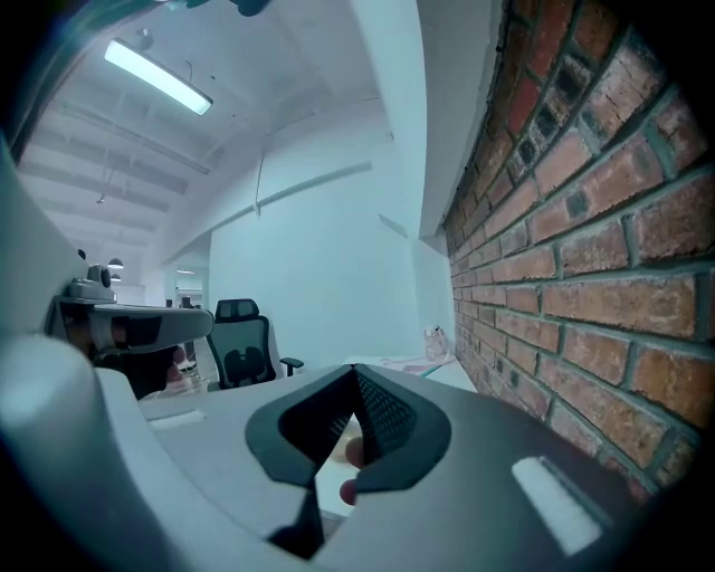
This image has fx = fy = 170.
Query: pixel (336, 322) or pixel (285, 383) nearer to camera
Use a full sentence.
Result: Weighing pixel (336, 322) against pixel (285, 383) for camera distance, the nearer is pixel (285, 383).
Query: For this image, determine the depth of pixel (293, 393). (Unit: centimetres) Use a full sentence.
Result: The depth of pixel (293, 393) is 6.9 centimeters.
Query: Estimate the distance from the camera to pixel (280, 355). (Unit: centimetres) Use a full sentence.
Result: The depth at pixel (280, 355) is 133.4 centimeters.
